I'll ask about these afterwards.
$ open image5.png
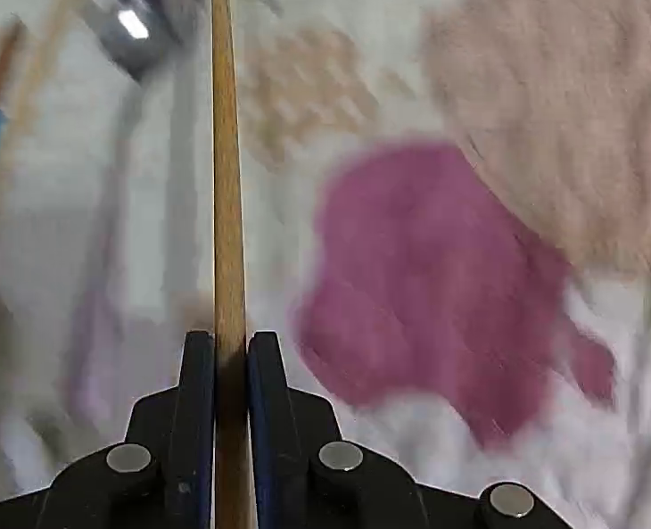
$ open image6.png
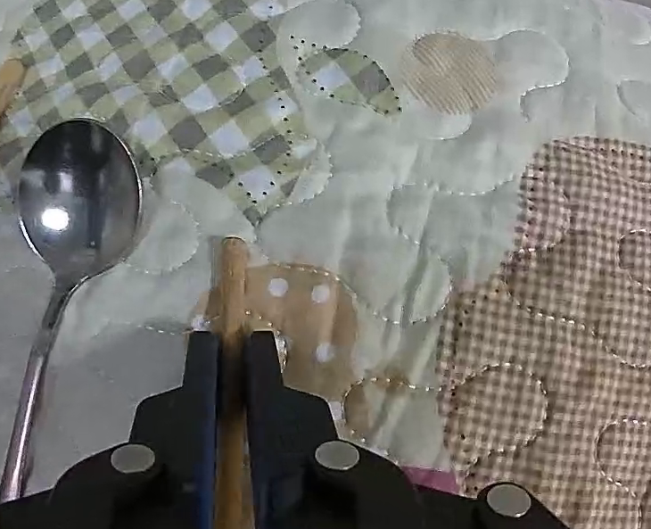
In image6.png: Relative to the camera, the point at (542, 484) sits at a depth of 11.7cm.
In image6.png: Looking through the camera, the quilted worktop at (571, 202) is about 13.6cm away.
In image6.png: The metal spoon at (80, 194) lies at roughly 12.2cm from the camera.
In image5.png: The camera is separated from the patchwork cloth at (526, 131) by 15.2cm.
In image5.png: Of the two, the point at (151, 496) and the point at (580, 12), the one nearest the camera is the point at (151, 496).
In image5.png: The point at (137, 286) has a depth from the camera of 16.8cm.
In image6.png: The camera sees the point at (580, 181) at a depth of 13.7cm.
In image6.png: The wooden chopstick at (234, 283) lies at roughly 13.0cm from the camera.
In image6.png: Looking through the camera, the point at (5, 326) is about 13.2cm away.
